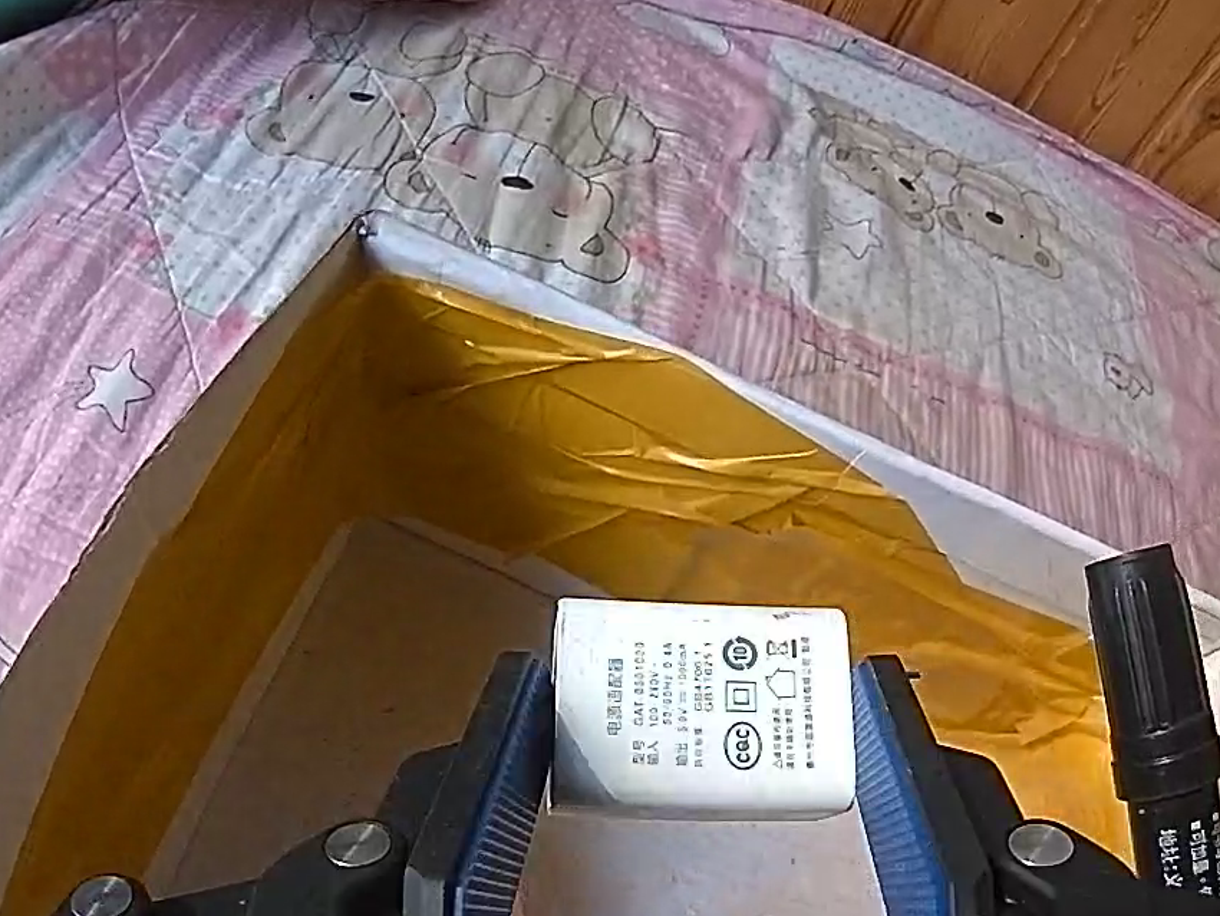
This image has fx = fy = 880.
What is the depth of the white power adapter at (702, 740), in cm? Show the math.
Actual size ≈ 3.0 cm
Endpoints: (700, 815), (708, 604)
Apparent size = √((708 − 700)² + (815 − 604)²) = 211 px
Distance = focal length × actual size / apparent size = 880 × 3.0 / 211 = 12.5 cm
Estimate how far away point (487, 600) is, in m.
0.25
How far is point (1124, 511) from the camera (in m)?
0.36
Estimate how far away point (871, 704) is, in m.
0.11
